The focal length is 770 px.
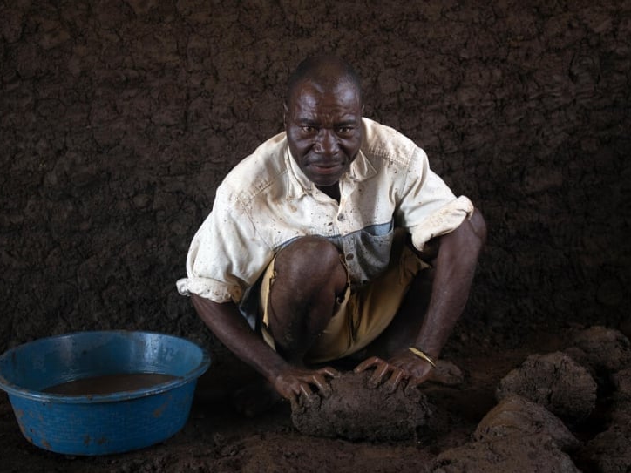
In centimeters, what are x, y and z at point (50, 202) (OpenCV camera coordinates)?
(-96, -12, 281)

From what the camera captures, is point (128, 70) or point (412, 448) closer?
point (412, 448)

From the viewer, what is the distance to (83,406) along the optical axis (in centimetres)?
208

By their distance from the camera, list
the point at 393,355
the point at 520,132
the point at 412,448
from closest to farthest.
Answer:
the point at 412,448 → the point at 393,355 → the point at 520,132

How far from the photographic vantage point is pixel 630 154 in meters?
3.04

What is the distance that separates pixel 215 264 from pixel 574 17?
174 centimetres

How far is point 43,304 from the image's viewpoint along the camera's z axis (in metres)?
2.86

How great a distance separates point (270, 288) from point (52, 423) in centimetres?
70

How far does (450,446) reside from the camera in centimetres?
212

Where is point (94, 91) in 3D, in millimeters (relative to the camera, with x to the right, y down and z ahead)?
(-796, -525, 2792)

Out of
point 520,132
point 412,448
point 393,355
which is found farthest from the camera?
point 520,132

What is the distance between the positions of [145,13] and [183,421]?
145 cm

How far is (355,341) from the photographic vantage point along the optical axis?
8.37 feet

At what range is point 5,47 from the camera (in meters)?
2.71

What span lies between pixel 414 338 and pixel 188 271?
75 centimetres

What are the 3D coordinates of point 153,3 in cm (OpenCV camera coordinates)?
(-58, -84, 278)

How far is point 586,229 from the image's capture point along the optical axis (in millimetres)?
3077

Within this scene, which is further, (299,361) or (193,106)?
(193,106)

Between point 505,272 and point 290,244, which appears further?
point 505,272

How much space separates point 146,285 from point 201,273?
768 millimetres

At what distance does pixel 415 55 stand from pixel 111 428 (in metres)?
1.73

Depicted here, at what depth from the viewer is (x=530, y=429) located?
1.89m

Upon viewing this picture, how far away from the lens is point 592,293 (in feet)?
10.3
